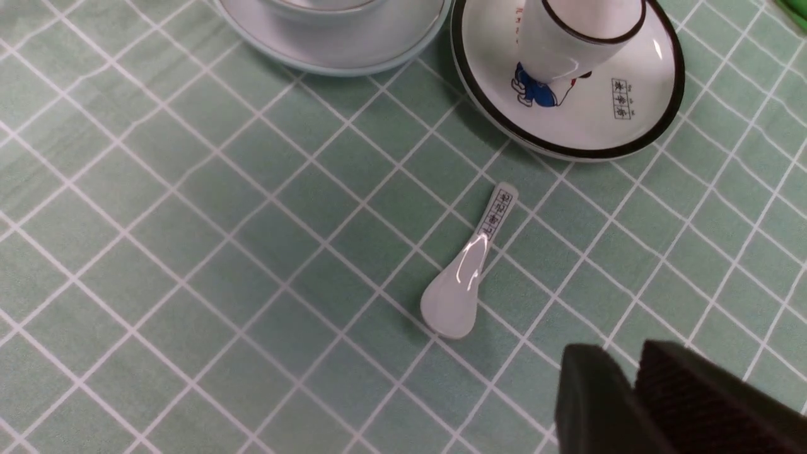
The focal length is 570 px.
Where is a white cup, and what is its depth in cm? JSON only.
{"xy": [575, 32], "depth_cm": 37.3}
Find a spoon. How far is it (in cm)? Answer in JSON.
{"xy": [452, 291], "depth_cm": 37.5}
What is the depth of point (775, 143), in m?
0.485
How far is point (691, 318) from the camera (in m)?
0.419
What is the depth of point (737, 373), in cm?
41.3
